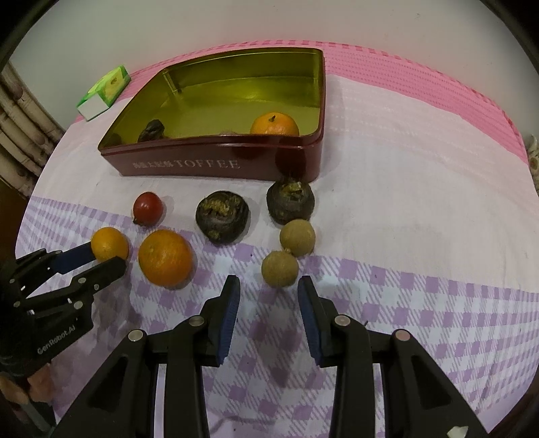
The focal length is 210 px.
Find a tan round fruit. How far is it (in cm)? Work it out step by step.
Position in the image: (279, 267)
Edges: (261, 269), (298, 269)
Span in pixels = 298 - 261 = 37 px
Actual span ≈ 2.3 cm
Distance = focal length · actual span / span in pixels = 210 · 2.3 / 37 = 13.1 cm
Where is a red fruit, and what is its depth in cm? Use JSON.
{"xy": [148, 206], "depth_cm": 15.3}
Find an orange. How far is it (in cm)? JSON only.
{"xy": [165, 260], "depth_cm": 12.5}
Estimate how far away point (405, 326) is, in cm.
11.3
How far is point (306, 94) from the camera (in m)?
0.207
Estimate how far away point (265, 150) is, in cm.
13.3
